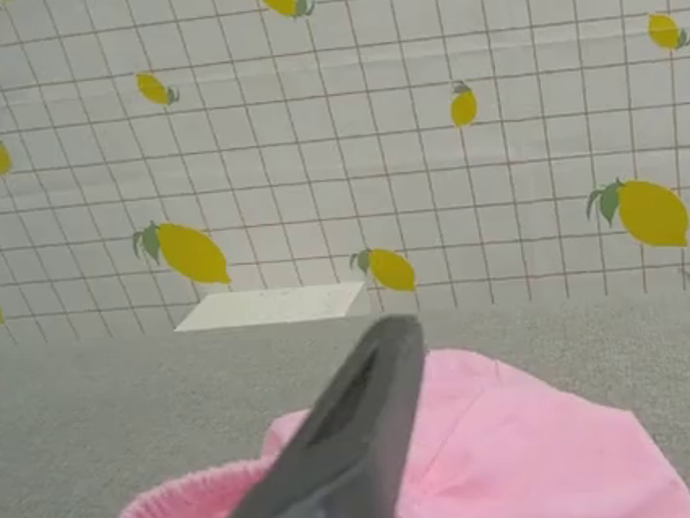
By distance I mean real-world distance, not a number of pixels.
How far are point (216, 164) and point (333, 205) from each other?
149 mm

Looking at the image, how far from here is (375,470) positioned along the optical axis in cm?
8.7

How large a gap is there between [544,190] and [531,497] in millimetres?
704

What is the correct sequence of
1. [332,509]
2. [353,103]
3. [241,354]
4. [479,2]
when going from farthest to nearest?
1. [353,103]
2. [479,2]
3. [241,354]
4. [332,509]

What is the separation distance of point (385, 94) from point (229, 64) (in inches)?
7.17

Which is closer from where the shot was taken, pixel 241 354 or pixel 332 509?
pixel 332 509

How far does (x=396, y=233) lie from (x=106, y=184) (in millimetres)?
370

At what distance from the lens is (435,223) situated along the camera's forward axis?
992 mm

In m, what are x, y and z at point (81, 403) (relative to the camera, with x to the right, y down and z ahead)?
(-0.136, 0.078, 0.473)

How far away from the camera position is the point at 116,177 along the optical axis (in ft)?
3.591

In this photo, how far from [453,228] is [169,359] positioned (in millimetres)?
545

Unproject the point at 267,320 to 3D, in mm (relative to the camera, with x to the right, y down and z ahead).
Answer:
(-89, 77, 1035)

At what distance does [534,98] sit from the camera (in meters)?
0.884

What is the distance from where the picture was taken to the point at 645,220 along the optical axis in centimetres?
90.4

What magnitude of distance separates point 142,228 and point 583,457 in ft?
3.003

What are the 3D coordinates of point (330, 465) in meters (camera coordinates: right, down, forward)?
(-0.001, 0.021, 0.085)

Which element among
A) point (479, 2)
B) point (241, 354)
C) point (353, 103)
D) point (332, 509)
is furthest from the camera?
point (353, 103)

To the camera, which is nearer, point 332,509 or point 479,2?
point 332,509

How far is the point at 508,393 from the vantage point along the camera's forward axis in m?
0.304

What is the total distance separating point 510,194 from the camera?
0.943m

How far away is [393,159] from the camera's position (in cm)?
97.1

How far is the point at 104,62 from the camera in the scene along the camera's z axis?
1.025 metres
